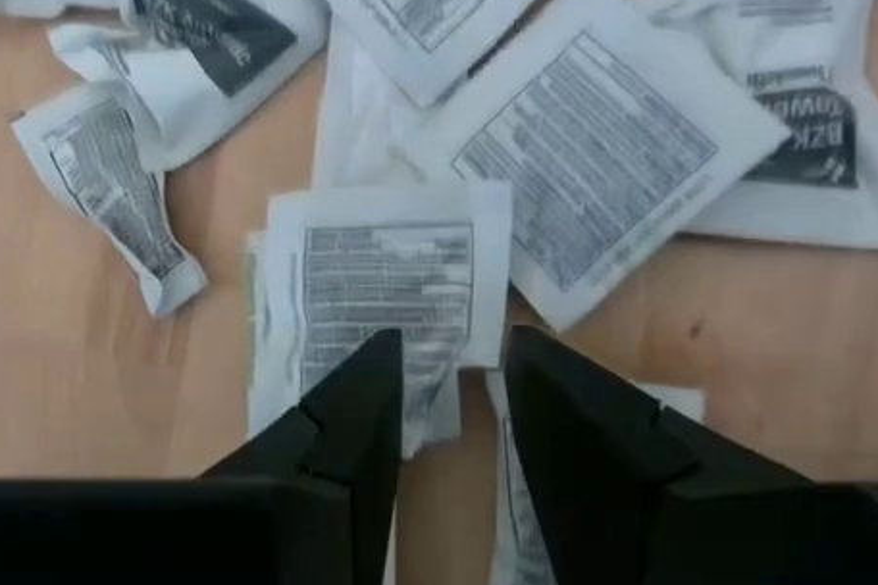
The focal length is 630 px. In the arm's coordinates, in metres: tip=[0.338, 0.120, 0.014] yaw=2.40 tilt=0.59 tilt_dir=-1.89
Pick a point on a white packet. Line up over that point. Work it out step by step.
White packet: pixel (387, 287)
Going straight down, the gripper lands at: (463, 351)
Gap right in the picture ≈ -0.014 m
Gap up in the picture ≈ 0.013 m
Picture right, in the arm's axes = (cos(yaw), sin(yaw)) = (cos(2.40), sin(2.40)) = (-0.737, 0.675)
Picture up, in the arm's axes = (-sin(yaw), cos(yaw)) = (-0.675, -0.737)
Move = gap right × picture right + gap up × picture up = -0.014 × (-0.737, 0.675) + 0.013 × (-0.675, -0.737) = (0.002, -0.019) m
New position = tip + move = (0.338, 0.120) + (0.002, -0.019) = (0.340, 0.101) m
Distance to move = √(0.002² + (-0.019)²) = 0.019 m
Lined up before moving (within 0.02 m)? 0.019 < 0.02, so yes
